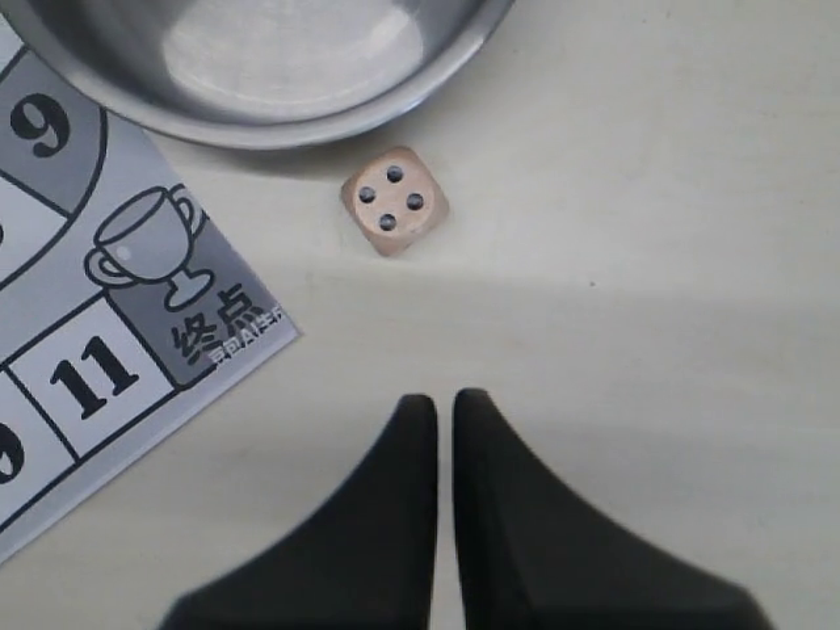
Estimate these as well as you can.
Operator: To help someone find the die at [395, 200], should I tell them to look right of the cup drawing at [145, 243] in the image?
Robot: yes
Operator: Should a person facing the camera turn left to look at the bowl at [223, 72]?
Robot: no
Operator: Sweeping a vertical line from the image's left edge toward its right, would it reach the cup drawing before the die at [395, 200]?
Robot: yes
